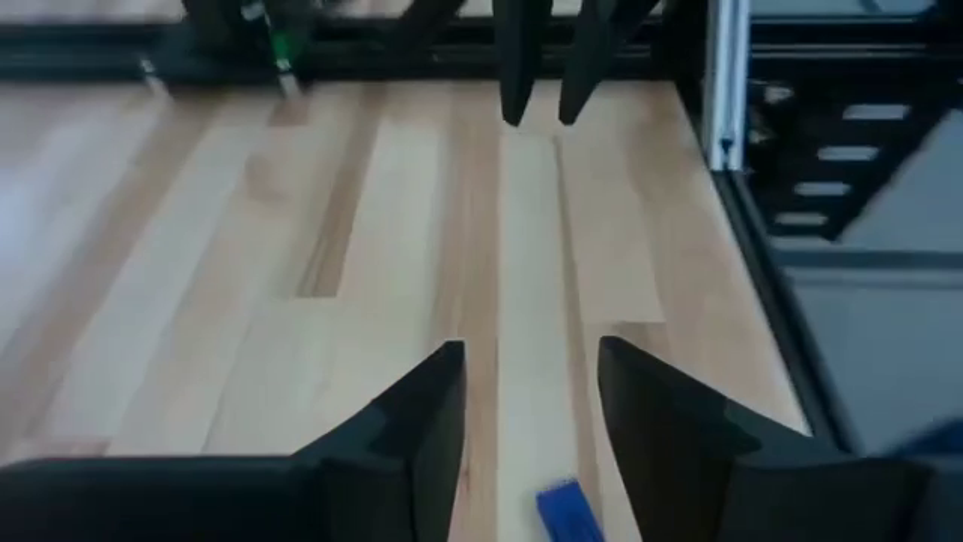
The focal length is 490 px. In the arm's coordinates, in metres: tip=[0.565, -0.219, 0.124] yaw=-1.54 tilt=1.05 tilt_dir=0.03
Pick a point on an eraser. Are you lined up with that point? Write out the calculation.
Eraser: at (565, 514)
Where the gripper would land, going straight down: (510, 510)
Offset right in the image ≈ 0.021 m
Offset up in the image ≈ -0.003 m
Image right, in the arm's axes = (cos(yaw), sin(yaw)) = (cos(-1.54), sin(-1.54)) = (0.031, -1.000)
Image up, in the arm's axes = (-sin(yaw), cos(yaw)) = (1.000, 0.031)
Move = offset right × image right + offset up × image up = 0.021 × (0.031, -1.000) + (-0.003) × (1.000, 0.031) = (-0.002, -0.021) m
Goal = tip + move = (0.565, -0.219) + (-0.002, -0.021) = (0.563, -0.240) m
Distance to move = √((-0.002)² + (-0.021)²) = 0.021 m
Lined up (within 0.02 m)? 0.021 ≥ 0.02, so no
